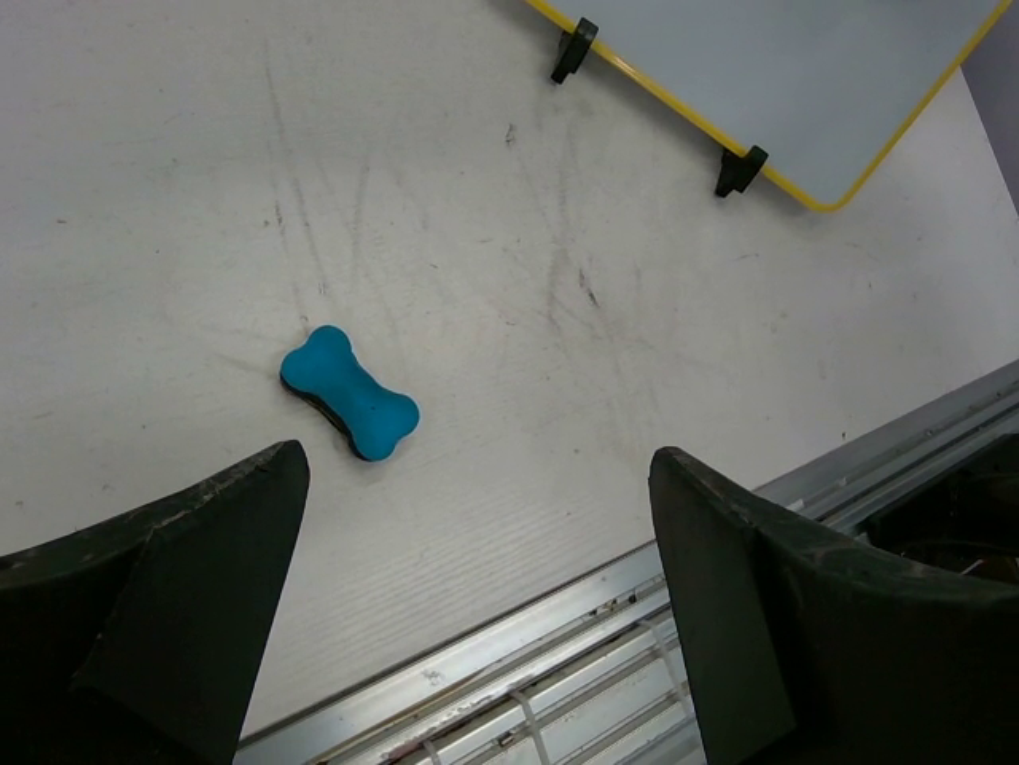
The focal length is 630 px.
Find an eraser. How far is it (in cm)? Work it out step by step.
Position in the image: (349, 394)
Edge pixels: (299, 346), (399, 442)
Size in the image = sqrt((399 - 299)^2 + (442 - 346)^2) = 139 px
Physical size: about 7.0 cm
Depth = focal length * physical size / size in the image = 630 * 7.0 / 139 = 31.7 cm
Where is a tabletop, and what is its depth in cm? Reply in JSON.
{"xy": [478, 192], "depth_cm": 38.5}
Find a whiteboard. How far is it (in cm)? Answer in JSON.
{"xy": [796, 64], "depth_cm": 42.4}
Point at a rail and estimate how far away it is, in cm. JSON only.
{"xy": [637, 639], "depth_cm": 37.9}
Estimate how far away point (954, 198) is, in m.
0.556
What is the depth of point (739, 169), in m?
0.432
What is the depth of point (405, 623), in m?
0.330
